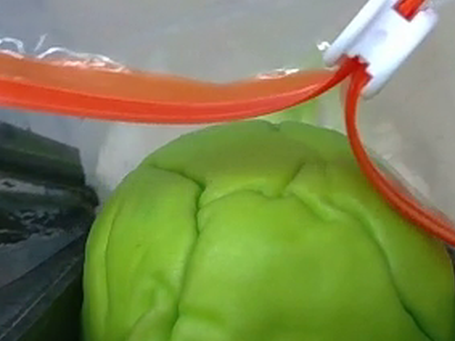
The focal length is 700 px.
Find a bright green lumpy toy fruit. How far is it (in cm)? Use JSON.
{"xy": [272, 312], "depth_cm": 8.9}
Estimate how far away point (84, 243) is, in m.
0.127
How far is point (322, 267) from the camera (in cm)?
9.2
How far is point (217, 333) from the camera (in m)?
0.088
